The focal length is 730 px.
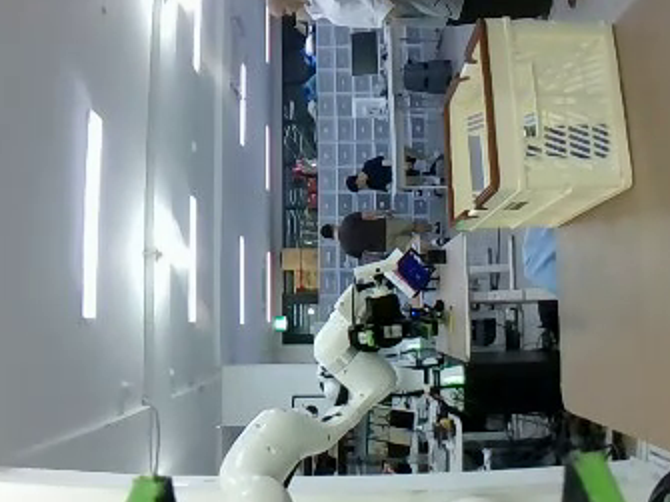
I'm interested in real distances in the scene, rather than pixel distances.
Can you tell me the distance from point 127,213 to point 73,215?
0.674 meters

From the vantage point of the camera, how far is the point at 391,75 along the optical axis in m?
6.163

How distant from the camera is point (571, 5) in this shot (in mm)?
3295

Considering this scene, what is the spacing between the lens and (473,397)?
10.483 ft

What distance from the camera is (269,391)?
5705mm

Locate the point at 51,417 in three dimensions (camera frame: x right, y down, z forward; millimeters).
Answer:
(-1188, 695, 2822)

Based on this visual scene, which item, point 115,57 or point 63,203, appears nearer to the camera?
point 63,203

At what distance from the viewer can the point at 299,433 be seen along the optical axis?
1.175m

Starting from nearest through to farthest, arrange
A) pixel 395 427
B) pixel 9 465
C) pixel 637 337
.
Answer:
pixel 637 337 → pixel 9 465 → pixel 395 427

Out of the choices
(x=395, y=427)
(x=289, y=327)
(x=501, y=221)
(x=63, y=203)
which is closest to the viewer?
(x=501, y=221)

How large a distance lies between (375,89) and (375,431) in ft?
12.333

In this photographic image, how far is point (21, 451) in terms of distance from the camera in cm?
253.2

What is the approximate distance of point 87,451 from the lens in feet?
10.336

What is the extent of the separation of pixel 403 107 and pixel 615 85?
5321 mm

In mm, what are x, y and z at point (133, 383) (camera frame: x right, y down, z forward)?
(-1106, 723, 3820)

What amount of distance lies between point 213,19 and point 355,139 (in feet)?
5.870

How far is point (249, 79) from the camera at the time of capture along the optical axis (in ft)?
21.567

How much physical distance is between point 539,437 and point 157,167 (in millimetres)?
2704

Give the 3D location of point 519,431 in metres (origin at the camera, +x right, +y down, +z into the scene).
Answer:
(0.960, 0.936, 3.616)

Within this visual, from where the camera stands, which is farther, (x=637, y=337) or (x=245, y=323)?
(x=245, y=323)

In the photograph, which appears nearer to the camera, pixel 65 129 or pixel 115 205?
pixel 65 129

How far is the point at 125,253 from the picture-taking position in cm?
376.8

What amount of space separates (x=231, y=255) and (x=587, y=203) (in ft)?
16.682
